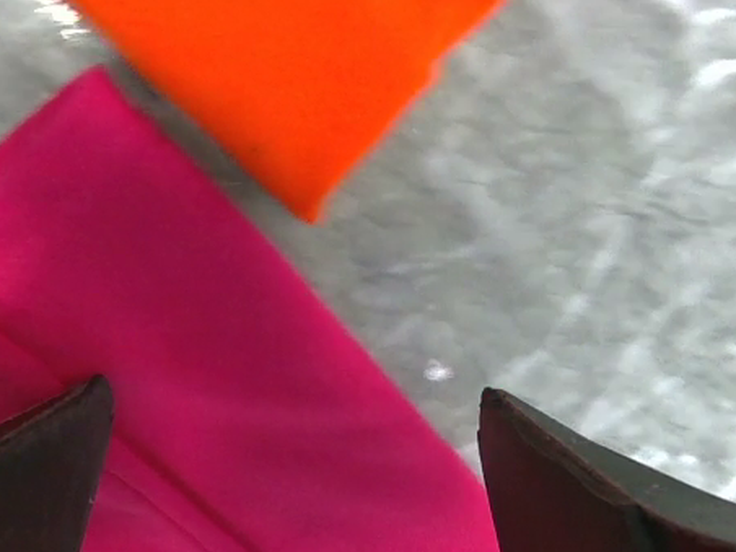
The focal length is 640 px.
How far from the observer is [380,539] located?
0.192 metres

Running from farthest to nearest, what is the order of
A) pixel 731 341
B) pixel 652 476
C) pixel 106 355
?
pixel 731 341 → pixel 106 355 → pixel 652 476

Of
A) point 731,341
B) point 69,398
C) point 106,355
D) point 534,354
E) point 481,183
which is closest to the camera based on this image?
point 69,398

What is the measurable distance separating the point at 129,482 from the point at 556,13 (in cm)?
16.4

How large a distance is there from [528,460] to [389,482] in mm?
82

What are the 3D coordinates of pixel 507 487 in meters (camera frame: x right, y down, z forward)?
(0.028, 0.042, 0.126)

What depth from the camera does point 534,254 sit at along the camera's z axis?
0.628ft

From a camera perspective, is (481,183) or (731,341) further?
(731,341)

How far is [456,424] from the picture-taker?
19.9cm

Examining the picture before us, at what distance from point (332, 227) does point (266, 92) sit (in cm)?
4.9

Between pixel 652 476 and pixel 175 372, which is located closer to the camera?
pixel 652 476

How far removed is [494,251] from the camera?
186 millimetres

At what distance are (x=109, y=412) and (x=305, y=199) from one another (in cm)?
6.7

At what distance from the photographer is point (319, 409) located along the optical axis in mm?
171

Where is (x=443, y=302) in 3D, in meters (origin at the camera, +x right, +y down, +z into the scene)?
(0.021, 0.008, 0.185)

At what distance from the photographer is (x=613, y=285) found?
0.205m

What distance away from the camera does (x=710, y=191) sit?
0.209 m

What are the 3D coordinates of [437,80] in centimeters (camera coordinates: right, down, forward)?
(1.7, -4.9, 16.6)

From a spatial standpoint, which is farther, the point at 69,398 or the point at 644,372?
the point at 644,372

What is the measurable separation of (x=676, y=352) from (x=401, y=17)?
0.518 feet

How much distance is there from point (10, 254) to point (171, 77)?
53 mm

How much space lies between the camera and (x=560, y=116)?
182 mm

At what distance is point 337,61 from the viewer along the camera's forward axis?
125 millimetres
